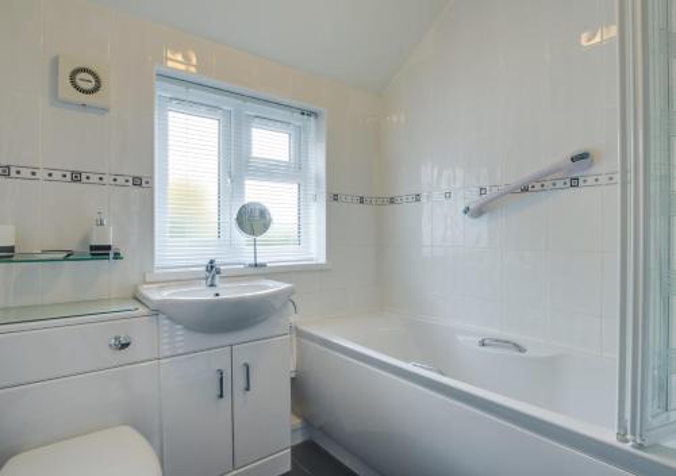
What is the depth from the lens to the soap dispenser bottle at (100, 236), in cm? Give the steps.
Opposite edges: (100, 211), (100, 256)
True size across the line of sight ≈ 18.7 cm
Size in the image = 256 - 211 = 45 px
Focal length ≈ 380 px
Depth = focal length · true size / size in the image = 380 · 18.7 / 45 = 157.9 cm
